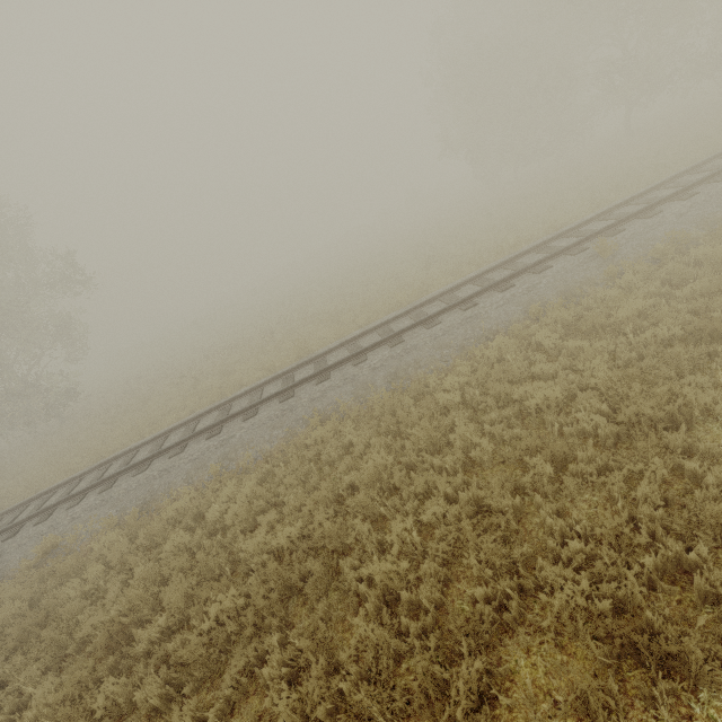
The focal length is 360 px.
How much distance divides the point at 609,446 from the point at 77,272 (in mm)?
29533

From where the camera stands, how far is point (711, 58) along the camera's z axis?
2175cm

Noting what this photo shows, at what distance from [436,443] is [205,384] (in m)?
13.9

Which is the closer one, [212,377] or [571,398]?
[571,398]

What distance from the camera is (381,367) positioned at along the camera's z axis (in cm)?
1020

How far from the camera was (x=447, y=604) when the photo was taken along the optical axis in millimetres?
4520

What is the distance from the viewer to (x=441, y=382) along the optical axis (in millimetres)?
8719

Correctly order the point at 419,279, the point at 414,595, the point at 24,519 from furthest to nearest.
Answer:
the point at 419,279 > the point at 24,519 > the point at 414,595

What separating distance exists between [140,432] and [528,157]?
1331 inches

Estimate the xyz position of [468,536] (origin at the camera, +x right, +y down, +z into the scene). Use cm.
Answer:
(133, 217, 447)

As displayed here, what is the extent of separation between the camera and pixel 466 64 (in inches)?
1073

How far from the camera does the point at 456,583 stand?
4.69 meters

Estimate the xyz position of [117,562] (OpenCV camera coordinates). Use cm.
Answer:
(-524, 434, 779)

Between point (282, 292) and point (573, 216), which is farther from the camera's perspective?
point (282, 292)

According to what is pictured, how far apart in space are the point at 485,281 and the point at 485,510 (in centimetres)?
852

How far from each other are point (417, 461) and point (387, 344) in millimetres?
4828

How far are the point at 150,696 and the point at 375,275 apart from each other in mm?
20397

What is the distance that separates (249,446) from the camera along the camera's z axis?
9609 millimetres

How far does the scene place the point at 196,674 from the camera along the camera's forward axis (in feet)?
15.2

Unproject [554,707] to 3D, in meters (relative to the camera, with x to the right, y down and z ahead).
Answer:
(1.79, 3.20, 3.33)

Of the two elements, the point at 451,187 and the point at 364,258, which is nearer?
the point at 364,258

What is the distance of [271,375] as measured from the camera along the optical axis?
46.9ft

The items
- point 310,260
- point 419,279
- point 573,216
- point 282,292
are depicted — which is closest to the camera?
point 573,216
